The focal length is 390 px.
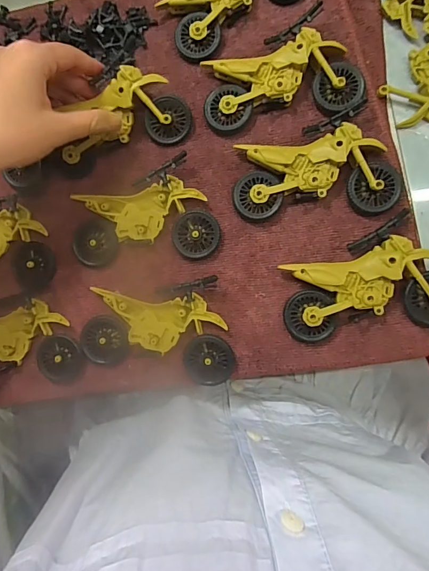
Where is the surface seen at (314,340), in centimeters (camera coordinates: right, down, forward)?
(7.3, 3.9, 30.4)

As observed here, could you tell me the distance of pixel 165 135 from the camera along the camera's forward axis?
30.3cm

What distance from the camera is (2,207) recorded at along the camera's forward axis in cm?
30.7

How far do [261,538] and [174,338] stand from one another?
13.9cm

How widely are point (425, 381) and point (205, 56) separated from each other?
0.419 m

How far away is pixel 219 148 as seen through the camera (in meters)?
0.308

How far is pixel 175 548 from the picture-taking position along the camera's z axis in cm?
19.3

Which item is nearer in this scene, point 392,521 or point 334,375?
point 392,521

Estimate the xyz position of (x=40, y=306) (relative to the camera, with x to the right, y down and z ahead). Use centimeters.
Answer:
(-14.1, 1.6, 30.9)

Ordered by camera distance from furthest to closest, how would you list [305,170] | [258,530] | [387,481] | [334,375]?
[334,375]
[305,170]
[387,481]
[258,530]

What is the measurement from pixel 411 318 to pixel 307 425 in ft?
0.371

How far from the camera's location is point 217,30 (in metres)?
0.297

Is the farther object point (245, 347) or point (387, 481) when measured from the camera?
point (245, 347)

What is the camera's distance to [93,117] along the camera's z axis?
0.858 ft

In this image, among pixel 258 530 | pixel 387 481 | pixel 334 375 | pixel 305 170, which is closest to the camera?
pixel 258 530

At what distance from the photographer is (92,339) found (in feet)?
1.012

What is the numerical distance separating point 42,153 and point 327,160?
202 mm

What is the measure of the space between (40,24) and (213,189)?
212 millimetres

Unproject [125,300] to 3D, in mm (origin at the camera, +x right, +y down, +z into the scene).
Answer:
(-71, 11, 308)

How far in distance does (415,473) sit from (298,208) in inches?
7.27

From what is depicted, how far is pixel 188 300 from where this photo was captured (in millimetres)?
301

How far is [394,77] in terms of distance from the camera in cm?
30.7

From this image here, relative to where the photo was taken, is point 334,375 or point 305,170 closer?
point 305,170
